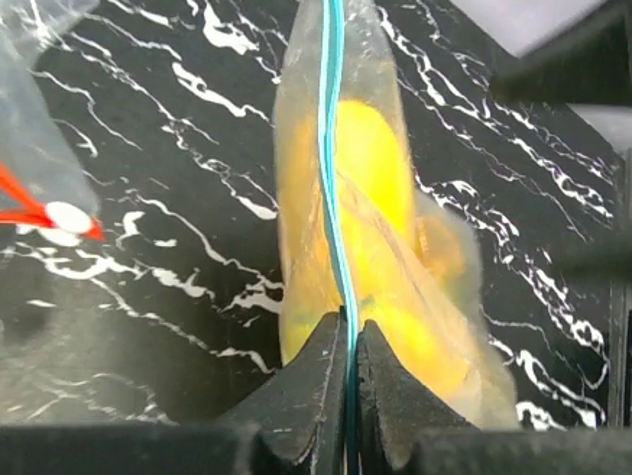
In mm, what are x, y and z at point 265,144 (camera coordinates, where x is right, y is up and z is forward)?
(-32, 61, 377)

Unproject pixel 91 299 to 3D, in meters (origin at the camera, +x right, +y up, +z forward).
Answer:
(-0.109, -0.030, 0.283)

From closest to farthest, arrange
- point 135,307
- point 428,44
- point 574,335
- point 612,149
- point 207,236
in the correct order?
point 135,307
point 207,236
point 574,335
point 428,44
point 612,149

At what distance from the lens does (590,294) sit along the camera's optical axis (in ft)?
1.646

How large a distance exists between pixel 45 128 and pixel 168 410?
0.159 meters

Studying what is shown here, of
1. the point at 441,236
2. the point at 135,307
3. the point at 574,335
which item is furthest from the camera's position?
the point at 574,335

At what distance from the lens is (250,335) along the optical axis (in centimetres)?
31.8

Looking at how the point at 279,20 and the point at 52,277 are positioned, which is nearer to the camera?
the point at 52,277

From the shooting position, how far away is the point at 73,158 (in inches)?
12.10

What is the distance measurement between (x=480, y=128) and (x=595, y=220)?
16.1 cm

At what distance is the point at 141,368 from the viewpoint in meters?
0.282

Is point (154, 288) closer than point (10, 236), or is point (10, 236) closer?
point (10, 236)

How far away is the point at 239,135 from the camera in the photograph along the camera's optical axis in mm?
369

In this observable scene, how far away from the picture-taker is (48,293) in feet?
0.902

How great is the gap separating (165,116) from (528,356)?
313mm

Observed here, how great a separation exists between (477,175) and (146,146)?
0.914ft

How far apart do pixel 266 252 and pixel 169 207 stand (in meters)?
0.061

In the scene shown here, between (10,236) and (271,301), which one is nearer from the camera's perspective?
(10,236)

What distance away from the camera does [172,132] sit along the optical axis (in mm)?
345

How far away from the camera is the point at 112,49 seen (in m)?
0.346

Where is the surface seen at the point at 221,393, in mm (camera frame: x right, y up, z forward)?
(-49, -81, 296)

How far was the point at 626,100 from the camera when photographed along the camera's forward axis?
23.2cm

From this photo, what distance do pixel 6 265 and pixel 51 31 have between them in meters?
0.142
